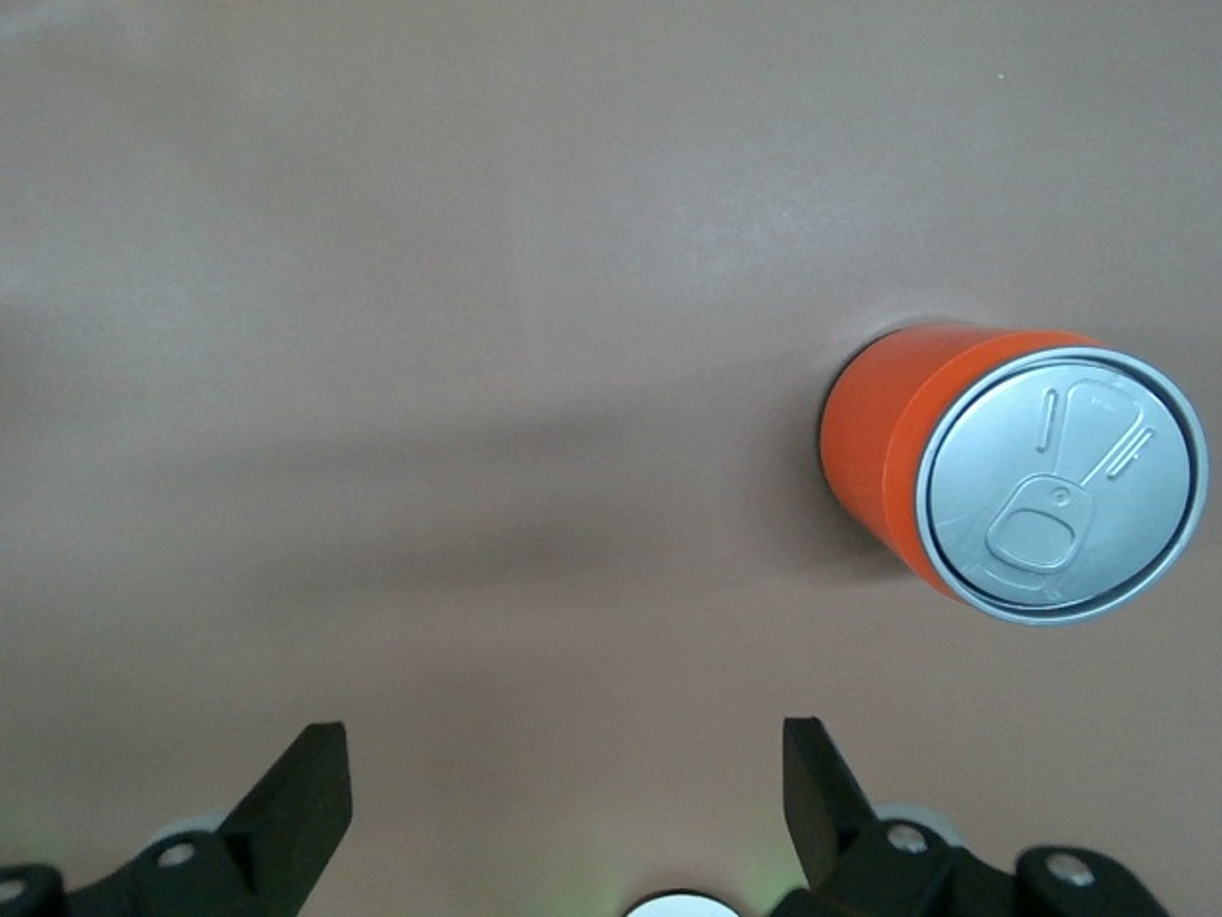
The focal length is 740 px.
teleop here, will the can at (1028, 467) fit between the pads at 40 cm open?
yes
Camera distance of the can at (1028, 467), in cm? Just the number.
42.3
